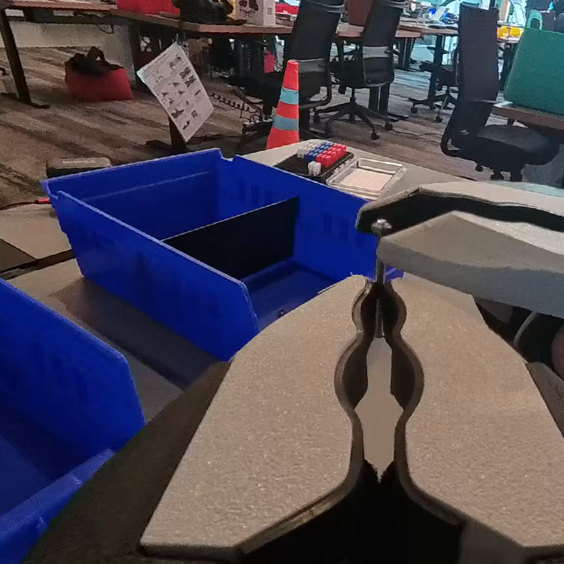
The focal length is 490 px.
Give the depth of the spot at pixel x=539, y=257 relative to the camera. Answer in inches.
4.5 inches
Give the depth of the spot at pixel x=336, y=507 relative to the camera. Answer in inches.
2.6 inches
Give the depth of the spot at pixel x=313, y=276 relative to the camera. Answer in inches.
22.9 inches
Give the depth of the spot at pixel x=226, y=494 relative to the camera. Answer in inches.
2.8 inches
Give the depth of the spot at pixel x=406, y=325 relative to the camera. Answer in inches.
4.0 inches
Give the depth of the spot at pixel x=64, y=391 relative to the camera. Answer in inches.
13.7 inches
